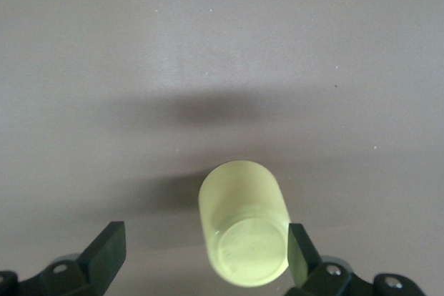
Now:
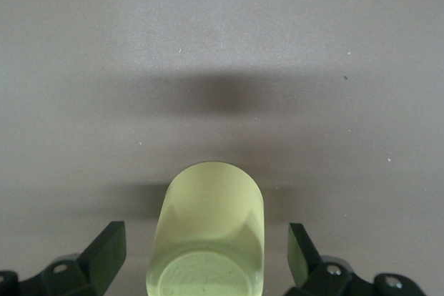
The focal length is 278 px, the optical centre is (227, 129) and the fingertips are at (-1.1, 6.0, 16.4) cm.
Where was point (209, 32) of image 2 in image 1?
[229, 58]
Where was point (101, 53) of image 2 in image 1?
[143, 80]
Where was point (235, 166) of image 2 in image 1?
[254, 161]
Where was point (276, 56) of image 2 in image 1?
[281, 73]
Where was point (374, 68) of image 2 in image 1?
[357, 77]
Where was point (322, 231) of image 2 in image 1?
[328, 209]
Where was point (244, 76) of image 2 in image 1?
[257, 90]
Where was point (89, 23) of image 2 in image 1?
[133, 57]
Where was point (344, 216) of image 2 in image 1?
[344, 196]
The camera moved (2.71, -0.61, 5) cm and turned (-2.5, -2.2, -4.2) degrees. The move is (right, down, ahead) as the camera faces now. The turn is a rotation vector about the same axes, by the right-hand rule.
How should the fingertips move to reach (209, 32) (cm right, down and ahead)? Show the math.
Same point in image 1: (229, 58)
Lens distortion: small
Without the rotation = (229, 58) rotated by (2.5, 2.2, 4.2) degrees = (245, 46)
Disparity in x = 245 − 209 = 36 px
Pixels from centre = 245 − 227 = 18 px
Depth = (focal length × move right − pixels from centre × move ahead) / disparity = (278 × 2.71 − 18 × 5) / 36 = (753.38 − 90) / 36 = 663.38 / 36 = 18.4 cm
Right of the camera = (x − centre x) × depth / focal length = (209 − 227) × 18.4 / 278 = -1.2 cm
Down from the camera = (y − centre y) × depth / focal length = (32 − 129) × 18.4 / 278 = -6.4 cm
From the fingertips = (right, down, depth) − fingertips = (-1.2, -6.4, 18.4) − (-1.1, 6.0, 16.4) = (-0.1, -12.4, 2.0) cm
Would the fingertips close on that exact spot? no
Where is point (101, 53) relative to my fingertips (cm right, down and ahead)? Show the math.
Same point in image 1: (143, 80)
Lens distortion: small
Without the rotation = (143, 80) rotated by (2.5, 2.2, 4.2) degrees = (158, 62)
Disparity in x = 158 − 101 = 57 px
Pixels from centre = 158 − 227 = -69 px
Depth = (focal length × move right − pixels from centre × move ahead) / disparity = (278 × 2.71 − (-69) × 5) / 57 = (753.38 − (-345)) / 57 = 1098.38 / 57 = 19.3 cm
Right of the camera = (x − centre x) × depth / focal length = (101 − 227) × 19.3 / 278 = -8.7 cm
Down from the camera = (y − centre y) × depth / focal length = (53 − 129) × 19.3 / 278 = -5.3 cm
From the fingertips = (right, down, depth) − fingertips = (-8.7, -5.3, 19.3) − (-1.1, 6.0, 16.4) = (-7.6, -11.3, 2.9) cm
Would the fingertips close on that exact spot? no
